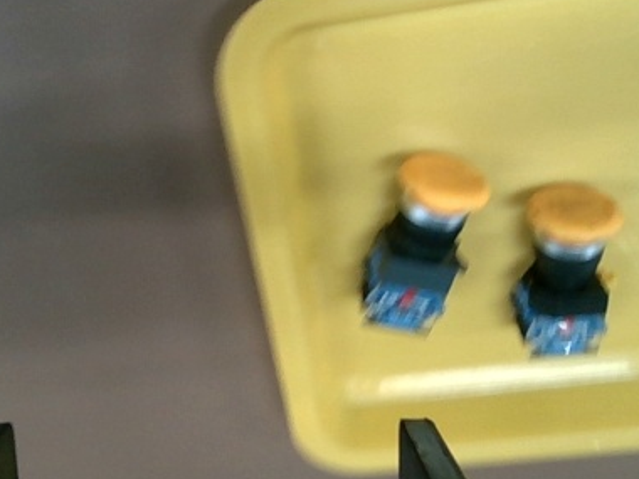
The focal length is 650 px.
**The gripper should point straight at the yellow cap at (439, 180). How far must it move in each in-plane direction? Give it in cm. Format: JSON Count left and up as positive.**
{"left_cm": -9.3, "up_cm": 5.3}

**Work out where to send the fingers, relative to themselves, to reach the yellow tray at (611, 59). Give it in cm. Format: JSON Use signs: + is left and up and forward.**
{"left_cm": -16.2, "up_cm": 10.4, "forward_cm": 11.6}

**remaining fingertip advance to the yellow cap at (439, 180)? Give it in cm. Format: JSON**
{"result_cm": 12.1}

